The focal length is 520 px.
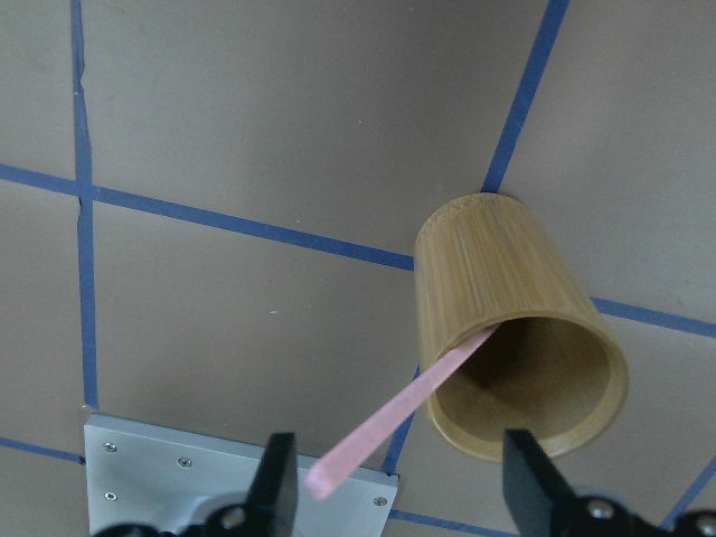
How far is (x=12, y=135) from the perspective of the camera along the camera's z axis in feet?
0.99

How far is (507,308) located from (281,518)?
0.12 metres

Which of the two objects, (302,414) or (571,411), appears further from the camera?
(302,414)

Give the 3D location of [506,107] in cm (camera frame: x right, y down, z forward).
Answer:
(7.8, -8.6, 27.8)

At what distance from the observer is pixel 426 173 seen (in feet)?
0.98

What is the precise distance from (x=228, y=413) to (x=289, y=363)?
0.07 metres

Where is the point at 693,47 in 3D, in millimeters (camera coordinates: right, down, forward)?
(166, -110, 258)

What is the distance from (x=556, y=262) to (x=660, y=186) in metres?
0.11

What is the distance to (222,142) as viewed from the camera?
0.974 ft

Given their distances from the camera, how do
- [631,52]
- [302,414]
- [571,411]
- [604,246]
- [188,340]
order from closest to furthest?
[571,411]
[631,52]
[604,246]
[188,340]
[302,414]

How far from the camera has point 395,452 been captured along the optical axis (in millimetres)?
405

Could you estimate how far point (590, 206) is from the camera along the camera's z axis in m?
0.30

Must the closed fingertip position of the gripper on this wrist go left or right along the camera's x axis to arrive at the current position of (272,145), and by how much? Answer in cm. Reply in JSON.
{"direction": "left", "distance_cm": 6.2}

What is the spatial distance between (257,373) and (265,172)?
0.495 ft

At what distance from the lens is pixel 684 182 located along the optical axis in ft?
0.95

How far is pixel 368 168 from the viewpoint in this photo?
298 mm

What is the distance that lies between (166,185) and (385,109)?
5.43 inches

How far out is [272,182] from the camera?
12.05 inches

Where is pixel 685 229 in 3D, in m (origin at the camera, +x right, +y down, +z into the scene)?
(0.190, -0.023, 0.303)

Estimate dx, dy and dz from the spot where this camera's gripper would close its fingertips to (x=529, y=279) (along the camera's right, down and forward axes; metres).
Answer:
(0.056, -0.053, 0.049)

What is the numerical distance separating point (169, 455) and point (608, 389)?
0.33 meters

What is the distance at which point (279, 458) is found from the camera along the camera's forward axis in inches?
5.31

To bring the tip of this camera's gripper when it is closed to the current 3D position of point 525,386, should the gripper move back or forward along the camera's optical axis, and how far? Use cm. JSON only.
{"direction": "forward", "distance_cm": 9.4}

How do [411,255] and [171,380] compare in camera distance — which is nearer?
[411,255]

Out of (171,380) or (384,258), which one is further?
(171,380)

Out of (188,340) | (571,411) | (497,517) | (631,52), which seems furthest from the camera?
(497,517)

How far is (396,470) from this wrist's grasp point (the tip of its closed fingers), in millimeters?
276
